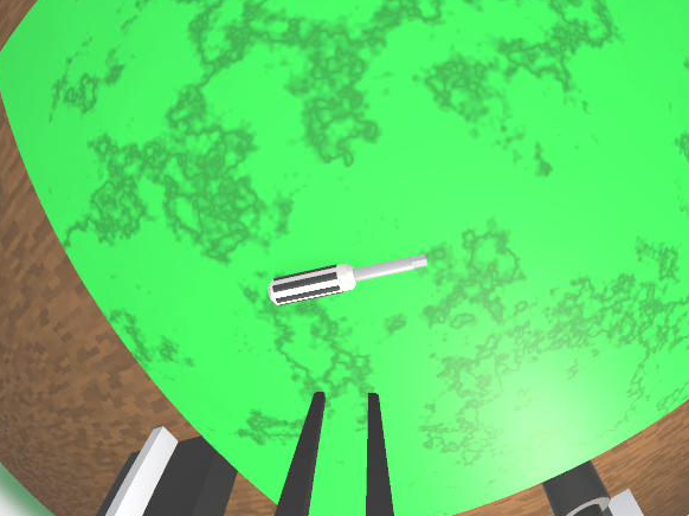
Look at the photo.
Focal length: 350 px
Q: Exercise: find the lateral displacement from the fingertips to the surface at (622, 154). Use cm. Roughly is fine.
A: Right 20cm.
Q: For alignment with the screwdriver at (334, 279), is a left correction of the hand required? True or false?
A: True.
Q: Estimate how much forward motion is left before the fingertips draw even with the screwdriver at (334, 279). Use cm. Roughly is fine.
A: 10cm.
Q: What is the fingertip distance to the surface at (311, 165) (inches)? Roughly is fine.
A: 6in.
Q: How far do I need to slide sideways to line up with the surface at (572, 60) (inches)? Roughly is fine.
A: Right 6in.
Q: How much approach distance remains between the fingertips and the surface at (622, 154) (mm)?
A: 121mm.
